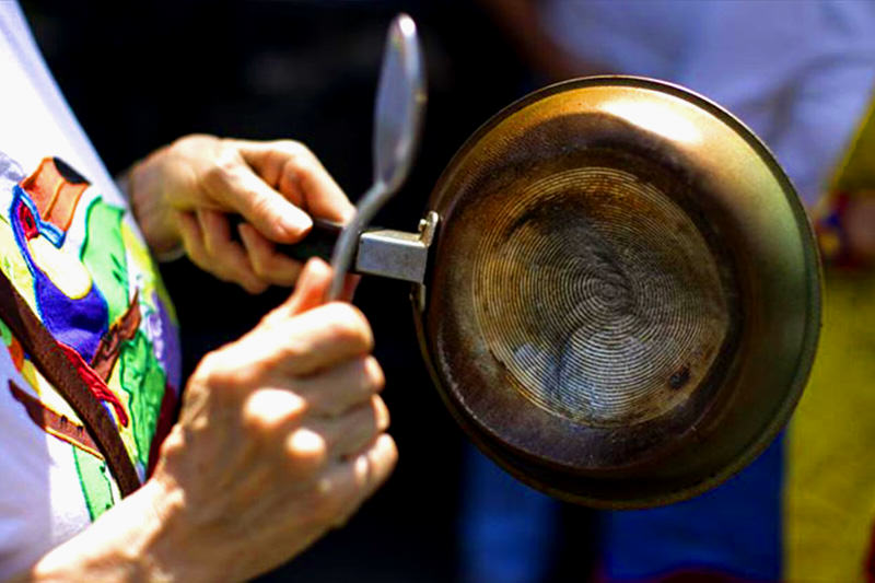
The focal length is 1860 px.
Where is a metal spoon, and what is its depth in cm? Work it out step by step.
Location: (387, 136)
Endpoints: (335, 298), (416, 26)
Size in pixels = sqrt((416 - 335)**2 + (298 - 26)**2) = 284 px
Physical size ~ 13.5 cm
Distance = focal length * physical size / size in pixels = 1860 * 13.5 / 284 = 88.4 cm
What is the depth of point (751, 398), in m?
0.974
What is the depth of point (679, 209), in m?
0.963
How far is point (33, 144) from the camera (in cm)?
106.1
